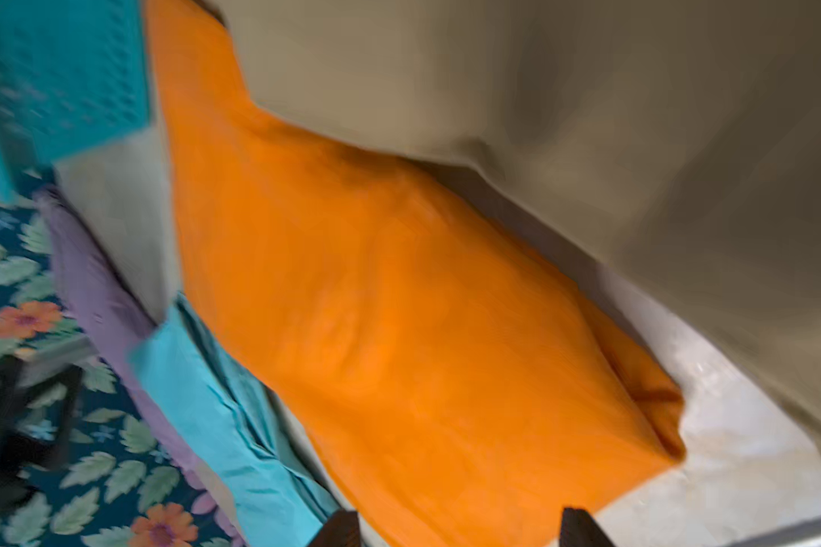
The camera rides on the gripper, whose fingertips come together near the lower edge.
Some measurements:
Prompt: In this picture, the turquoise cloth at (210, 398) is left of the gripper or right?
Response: left

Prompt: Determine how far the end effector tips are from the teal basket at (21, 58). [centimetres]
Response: 34.0

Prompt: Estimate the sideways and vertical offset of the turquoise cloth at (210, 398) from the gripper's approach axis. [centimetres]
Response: left: 20.9, down: 12.8

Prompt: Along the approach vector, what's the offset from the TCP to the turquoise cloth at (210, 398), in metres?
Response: 0.215

